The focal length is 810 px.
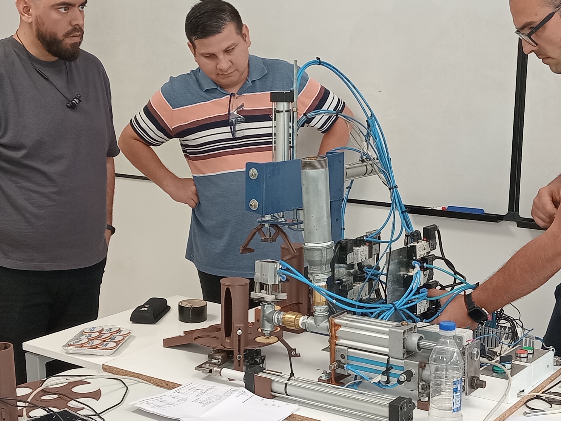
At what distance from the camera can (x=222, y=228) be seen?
2.84 m

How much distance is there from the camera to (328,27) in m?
3.23

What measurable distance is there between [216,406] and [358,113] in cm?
171

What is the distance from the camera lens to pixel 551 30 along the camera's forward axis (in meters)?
1.93

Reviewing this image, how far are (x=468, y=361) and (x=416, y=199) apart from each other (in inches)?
55.9

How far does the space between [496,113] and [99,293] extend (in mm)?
1631

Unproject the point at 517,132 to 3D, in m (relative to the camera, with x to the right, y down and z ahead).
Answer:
(0.82, -0.27, 2.84)

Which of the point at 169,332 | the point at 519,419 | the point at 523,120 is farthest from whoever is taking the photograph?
the point at 523,120

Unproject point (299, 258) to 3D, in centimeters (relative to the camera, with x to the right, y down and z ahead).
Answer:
(5, 12, 207)

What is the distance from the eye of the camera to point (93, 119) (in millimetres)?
2730

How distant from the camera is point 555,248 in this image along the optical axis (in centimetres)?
184

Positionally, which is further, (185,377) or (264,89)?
(264,89)

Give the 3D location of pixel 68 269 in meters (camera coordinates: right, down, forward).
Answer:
(-0.70, 0.20, 2.68)

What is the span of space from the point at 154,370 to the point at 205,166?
990mm

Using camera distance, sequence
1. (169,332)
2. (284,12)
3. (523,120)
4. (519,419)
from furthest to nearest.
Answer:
1. (284,12)
2. (523,120)
3. (169,332)
4. (519,419)

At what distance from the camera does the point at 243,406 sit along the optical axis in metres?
1.79

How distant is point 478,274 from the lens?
9.80ft

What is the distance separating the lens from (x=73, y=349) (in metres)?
2.23

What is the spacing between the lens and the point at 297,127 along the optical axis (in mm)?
2060

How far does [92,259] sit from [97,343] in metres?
0.56

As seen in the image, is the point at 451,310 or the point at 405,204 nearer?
the point at 451,310

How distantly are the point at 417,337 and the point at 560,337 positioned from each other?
69cm

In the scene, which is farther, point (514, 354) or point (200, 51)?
point (200, 51)
